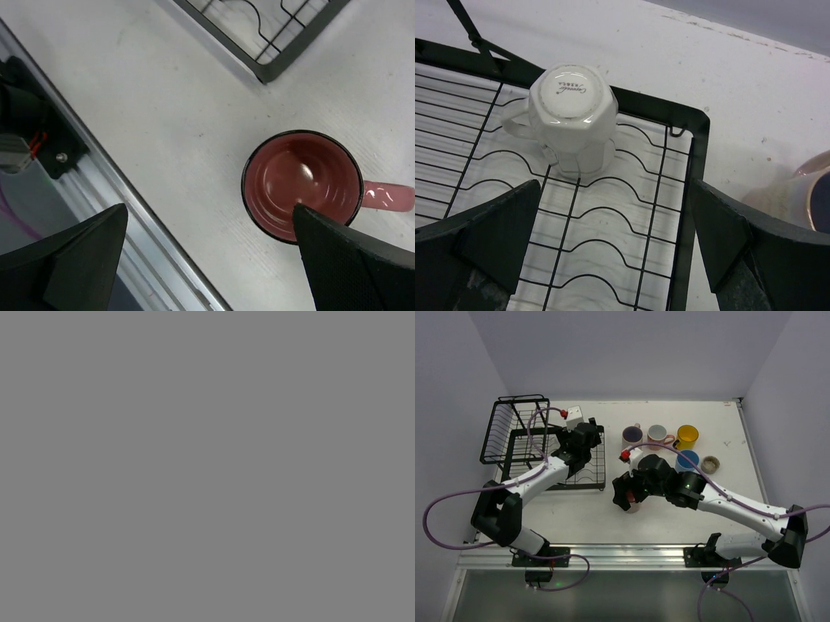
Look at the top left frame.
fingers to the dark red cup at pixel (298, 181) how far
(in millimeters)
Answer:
It's 194 mm.
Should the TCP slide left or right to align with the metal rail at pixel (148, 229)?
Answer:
Left!
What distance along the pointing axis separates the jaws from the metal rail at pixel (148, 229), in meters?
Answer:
Looks like 0.09 m.
